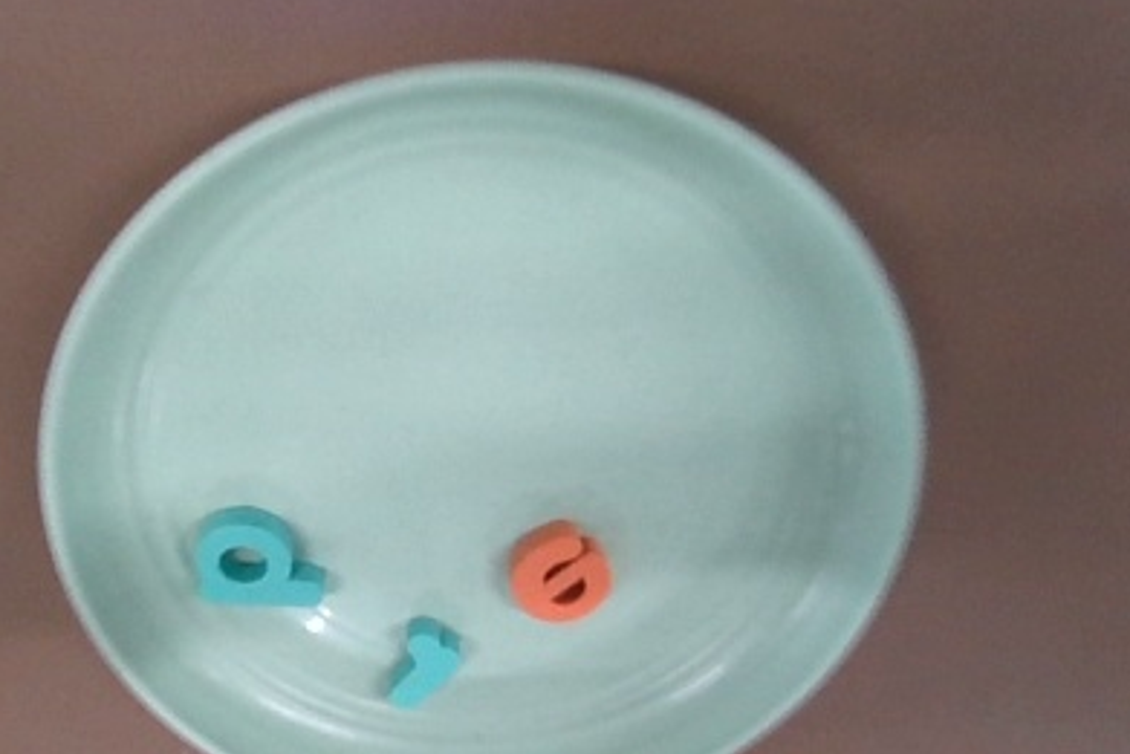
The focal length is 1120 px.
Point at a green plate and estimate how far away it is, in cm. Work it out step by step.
Location: (486, 209)
Edge pixels: (39, 447), (926, 447)
Span in the image = 926 - 39 = 887 px
Physical span ≈ 19.6 cm
Depth = focal length × physical span / span in the image = 1120 × 19.6 / 887 = 24.7 cm
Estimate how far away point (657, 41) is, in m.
0.225
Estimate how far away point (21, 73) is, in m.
0.225
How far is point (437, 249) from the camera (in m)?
0.243
